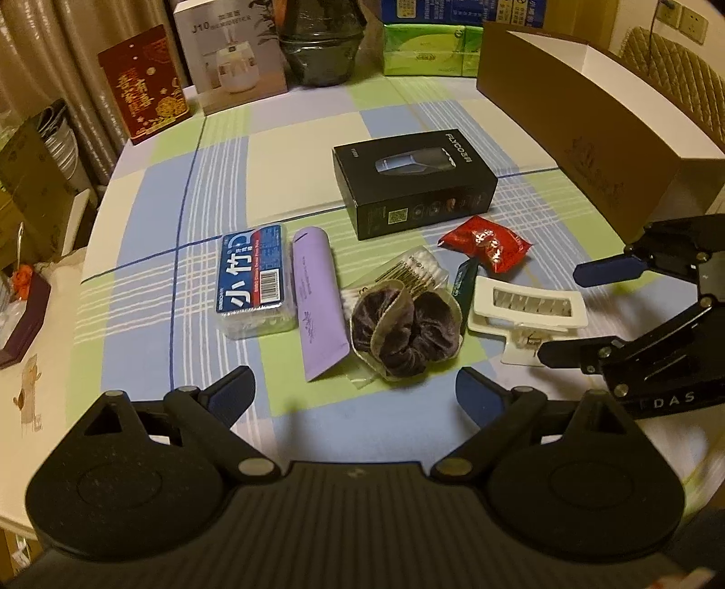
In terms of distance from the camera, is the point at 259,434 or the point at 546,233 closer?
the point at 259,434

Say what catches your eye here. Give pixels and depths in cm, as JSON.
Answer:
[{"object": "red card", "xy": [145, 81], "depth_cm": 34.2}, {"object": "humidifier box", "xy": [228, 54], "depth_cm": 36.7}, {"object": "dark velvet scrunchie", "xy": [403, 328], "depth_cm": 17.4}, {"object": "purple tube", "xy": [316, 290], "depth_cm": 22.8}, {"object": "black shaver box", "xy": [412, 181], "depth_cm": 25.8}, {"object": "open brown cardboard box", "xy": [602, 132], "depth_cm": 24.5}]

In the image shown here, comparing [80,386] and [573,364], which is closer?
[573,364]

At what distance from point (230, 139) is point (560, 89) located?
16.03 inches

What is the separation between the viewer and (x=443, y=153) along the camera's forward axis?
27.5cm

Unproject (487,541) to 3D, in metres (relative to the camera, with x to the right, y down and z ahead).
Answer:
(0.021, 0.040, 0.039)

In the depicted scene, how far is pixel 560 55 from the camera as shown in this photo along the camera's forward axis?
39.5 centimetres

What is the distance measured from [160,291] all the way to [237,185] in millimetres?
140

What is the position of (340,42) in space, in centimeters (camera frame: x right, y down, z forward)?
(-2.2, -34.7, 38.4)

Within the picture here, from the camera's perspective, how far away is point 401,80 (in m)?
0.46

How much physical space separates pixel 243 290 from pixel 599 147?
1.187ft

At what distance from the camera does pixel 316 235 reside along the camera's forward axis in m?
0.25

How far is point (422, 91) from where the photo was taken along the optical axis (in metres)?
0.44

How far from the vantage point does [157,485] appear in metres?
0.05

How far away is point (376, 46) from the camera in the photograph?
45.4cm

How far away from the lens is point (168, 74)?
0.36 meters

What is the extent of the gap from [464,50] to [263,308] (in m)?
0.51

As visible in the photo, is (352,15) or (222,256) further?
(352,15)
